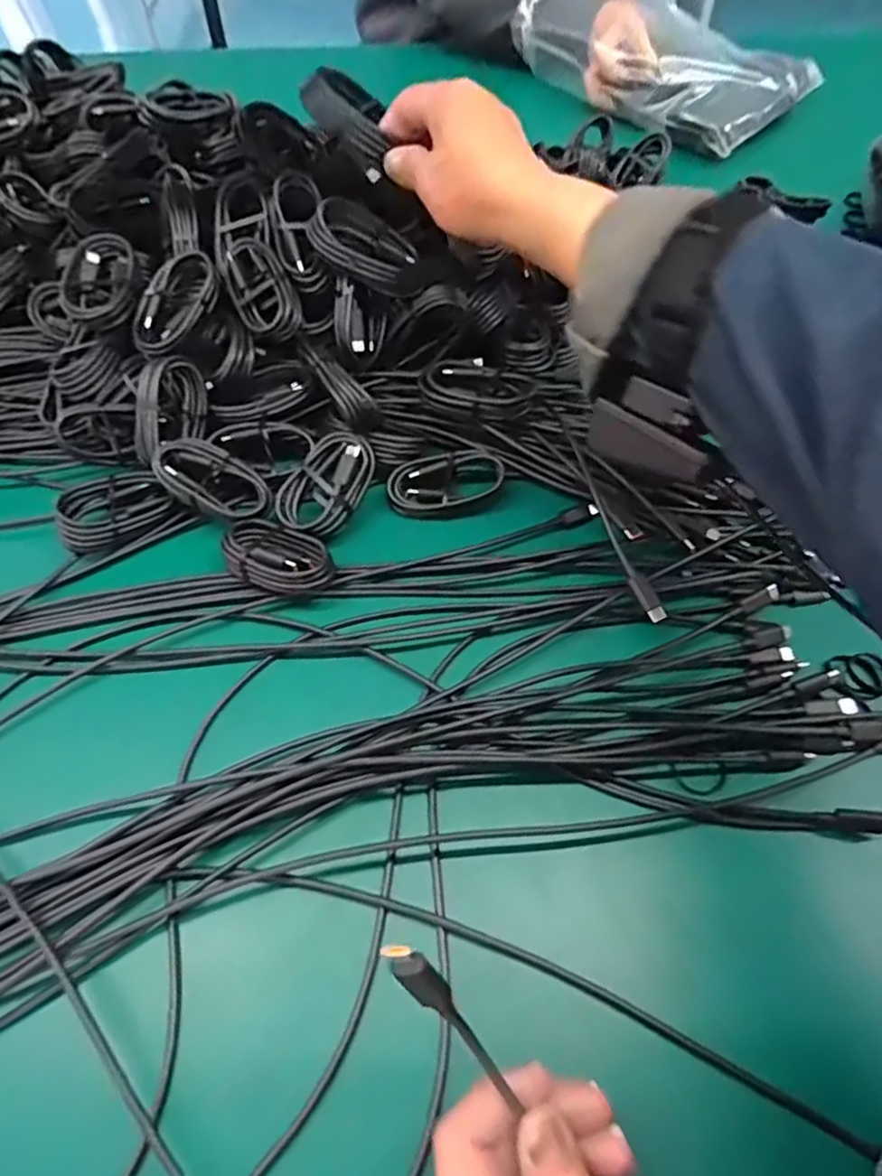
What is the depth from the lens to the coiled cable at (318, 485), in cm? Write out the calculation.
Edge pixels: (363, 437), (294, 529)
Physical size across the line of sight: about 7.1 cm
Size in the image = sqrt((363 - 294)^2 + (529 - 437)^2) = 115 px
Focal length: about 670 px
Depth = focal length * physical size / size in the image = 670 * 7.1 / 115 = 41.4 cm
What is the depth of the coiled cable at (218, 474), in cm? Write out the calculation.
Edge pixels: (156, 452), (269, 511)
Physical size across the line of sight: about 8.0 cm
Size in the image = sqrt((269 - 156)^2 + (511 - 452)^2) = 127 px
Depth = focal length * physical size / size in the image = 670 * 8.0 / 127 = 42.2 cm
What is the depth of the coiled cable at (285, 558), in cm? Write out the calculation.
Edge pixels: (222, 541), (333, 578)
Physical size across the line of sight: about 6.8 cm
Size in the image = sqrt((333 - 222)^2 + (578 - 541)^2) = 117 px
Depth = focal length * physical size / size in the image = 670 * 6.8 / 117 = 38.9 cm
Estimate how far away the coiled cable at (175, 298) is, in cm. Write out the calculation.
Edge pixels: (212, 262), (135, 344)
Physical size across the line of sight: about 7.4 cm
Size in the image = sqrt((212 - 135)^2 + (344 - 262)^2) = 112 px
Depth = focal length * physical size / size in the image = 670 * 7.4 / 112 = 44.3 cm
